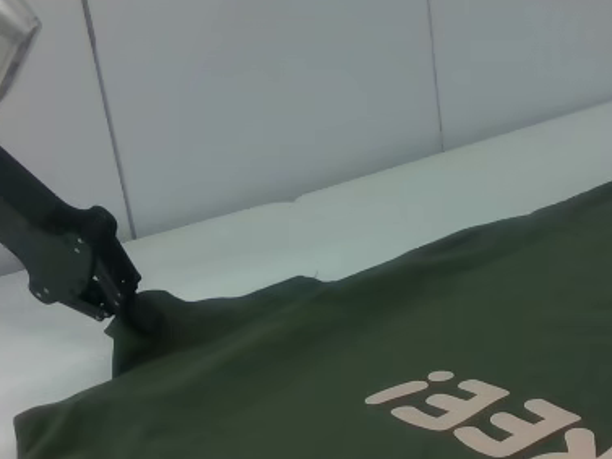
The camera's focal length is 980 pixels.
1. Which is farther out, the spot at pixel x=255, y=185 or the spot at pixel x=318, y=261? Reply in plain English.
Comparing the spot at pixel x=255, y=185 with the spot at pixel x=318, y=261, the object at greater depth is the spot at pixel x=255, y=185.
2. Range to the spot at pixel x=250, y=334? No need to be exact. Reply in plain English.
From where the picture was taken, the spot at pixel x=250, y=334 is about 598 millimetres away.
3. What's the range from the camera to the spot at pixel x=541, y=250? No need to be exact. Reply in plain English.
The camera is separated from the spot at pixel x=541, y=250 by 694 millimetres.
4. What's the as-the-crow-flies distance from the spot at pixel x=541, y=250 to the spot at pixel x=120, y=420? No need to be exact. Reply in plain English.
The spot at pixel x=541, y=250 and the spot at pixel x=120, y=420 are 333 millimetres apart.
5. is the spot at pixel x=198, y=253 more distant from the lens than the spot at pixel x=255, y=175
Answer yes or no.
no
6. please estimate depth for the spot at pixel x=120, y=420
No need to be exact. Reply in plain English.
The camera sees the spot at pixel x=120, y=420 at a depth of 506 millimetres.
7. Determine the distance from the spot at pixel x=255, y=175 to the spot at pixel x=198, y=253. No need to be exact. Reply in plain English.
The actual distance between the spot at pixel x=255, y=175 and the spot at pixel x=198, y=253 is close to 191 millimetres.
